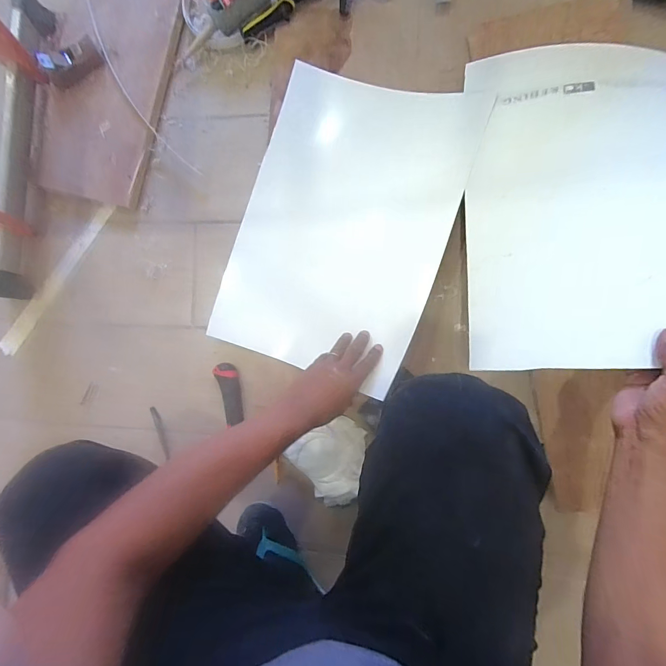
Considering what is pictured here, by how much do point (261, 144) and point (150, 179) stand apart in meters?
0.23

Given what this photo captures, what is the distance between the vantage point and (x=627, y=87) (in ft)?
1.67

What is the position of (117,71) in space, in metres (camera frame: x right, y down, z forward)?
(-0.413, -0.502, 0.691)

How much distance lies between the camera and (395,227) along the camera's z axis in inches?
24.13

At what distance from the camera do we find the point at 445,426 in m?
0.29

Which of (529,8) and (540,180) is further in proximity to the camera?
(529,8)

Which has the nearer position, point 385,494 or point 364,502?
point 385,494

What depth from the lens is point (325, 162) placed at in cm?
63.2

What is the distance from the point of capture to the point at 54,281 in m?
0.70

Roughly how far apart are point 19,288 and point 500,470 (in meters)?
0.90

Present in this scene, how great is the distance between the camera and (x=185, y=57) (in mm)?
692

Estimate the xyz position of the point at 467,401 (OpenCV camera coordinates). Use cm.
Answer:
(11.0, 5.6, 29.4)

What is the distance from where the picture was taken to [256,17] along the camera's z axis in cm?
65.7

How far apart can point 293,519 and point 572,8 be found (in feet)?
3.26

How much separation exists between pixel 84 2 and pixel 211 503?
0.96 m

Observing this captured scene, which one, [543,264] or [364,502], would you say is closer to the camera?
[364,502]

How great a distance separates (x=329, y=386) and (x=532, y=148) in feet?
1.51

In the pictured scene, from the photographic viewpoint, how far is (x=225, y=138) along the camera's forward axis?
68.6 cm

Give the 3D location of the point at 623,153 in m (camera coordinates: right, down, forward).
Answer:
(0.389, -0.240, 0.484)

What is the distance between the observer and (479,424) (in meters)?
0.29

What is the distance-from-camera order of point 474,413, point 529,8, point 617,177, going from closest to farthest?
point 474,413 → point 617,177 → point 529,8

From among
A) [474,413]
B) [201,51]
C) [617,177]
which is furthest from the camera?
[201,51]

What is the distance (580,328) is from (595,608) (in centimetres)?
29.5
